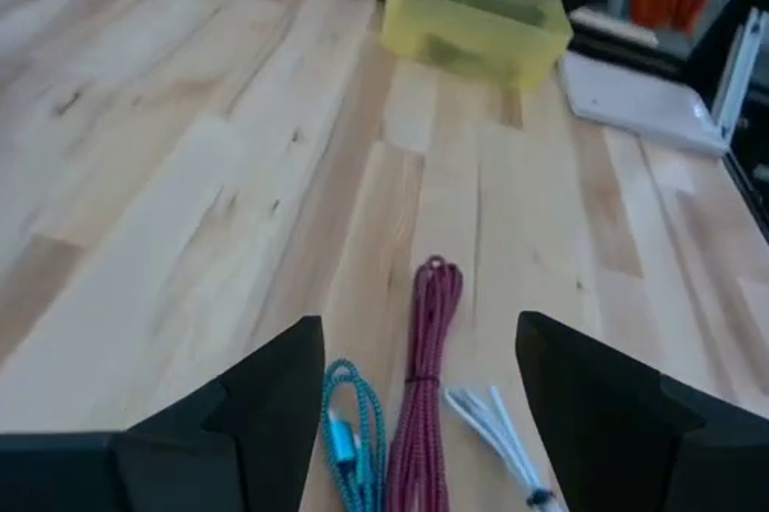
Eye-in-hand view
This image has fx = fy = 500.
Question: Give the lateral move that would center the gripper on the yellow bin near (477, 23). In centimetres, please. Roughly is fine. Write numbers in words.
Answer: Right eight centimetres

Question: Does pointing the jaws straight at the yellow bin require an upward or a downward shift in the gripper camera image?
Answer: Up

